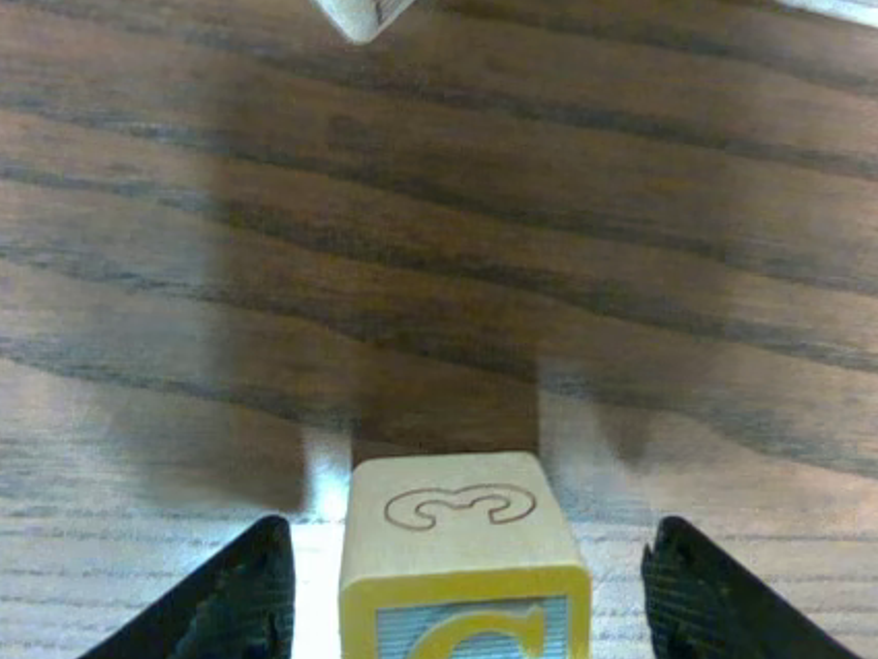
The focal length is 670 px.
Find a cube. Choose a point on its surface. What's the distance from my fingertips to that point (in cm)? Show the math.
Where the fingertips would meet: pixel (458, 556), depth: about 9.5 cm
Cube: pixel (463, 567), depth: about 7.6 cm
Ahead = object depth - fingertip depth = 7.6 - 9.5 = -1.9 cm
Right of the fingertips: about 0.1 cm
Down from the fingertips: about -0.6 cm
Distance = sqrt(ahead^2 + right^2 + down^2) = sqrt((-1.9)^2 + 0.1^2 + (-0.6)^2) = 2.0 cm
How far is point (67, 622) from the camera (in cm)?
10.5
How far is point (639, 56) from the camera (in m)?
0.09
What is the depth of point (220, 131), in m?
0.09
